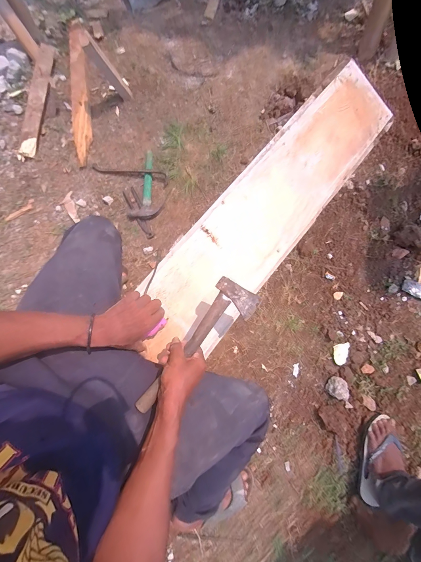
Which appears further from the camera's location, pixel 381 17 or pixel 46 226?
pixel 381 17

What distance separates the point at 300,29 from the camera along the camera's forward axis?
130.7cm

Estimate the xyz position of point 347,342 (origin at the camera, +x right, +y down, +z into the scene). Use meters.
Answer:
(0.479, 0.215, 0.952)

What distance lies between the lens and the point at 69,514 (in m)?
0.276

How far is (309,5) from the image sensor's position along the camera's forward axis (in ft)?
4.493

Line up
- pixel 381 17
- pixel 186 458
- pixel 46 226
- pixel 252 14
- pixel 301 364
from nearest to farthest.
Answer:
pixel 186 458
pixel 301 364
pixel 46 226
pixel 381 17
pixel 252 14

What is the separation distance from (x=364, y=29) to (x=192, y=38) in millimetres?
809

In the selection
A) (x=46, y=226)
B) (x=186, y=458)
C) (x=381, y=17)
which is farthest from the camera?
(x=381, y=17)

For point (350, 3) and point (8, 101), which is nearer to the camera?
point (8, 101)

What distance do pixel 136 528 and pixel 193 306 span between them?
1.266ft

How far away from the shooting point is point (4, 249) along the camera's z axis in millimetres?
1018

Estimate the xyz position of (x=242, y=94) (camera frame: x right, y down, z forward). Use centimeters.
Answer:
(14.0, -82.0, 119.7)

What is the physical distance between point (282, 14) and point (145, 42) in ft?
2.298

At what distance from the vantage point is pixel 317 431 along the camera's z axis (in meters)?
0.870

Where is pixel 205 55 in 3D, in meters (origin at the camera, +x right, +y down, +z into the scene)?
(-0.023, -1.068, 1.290)

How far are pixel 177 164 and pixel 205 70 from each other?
1.751 feet

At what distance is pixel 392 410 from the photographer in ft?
2.882

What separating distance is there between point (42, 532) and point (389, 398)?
39.40 inches

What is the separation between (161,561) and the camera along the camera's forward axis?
1.088ft

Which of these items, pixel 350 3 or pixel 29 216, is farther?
pixel 350 3

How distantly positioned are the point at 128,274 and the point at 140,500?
757 millimetres

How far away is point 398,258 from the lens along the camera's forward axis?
104.2 cm

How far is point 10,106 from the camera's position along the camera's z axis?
3.738 feet
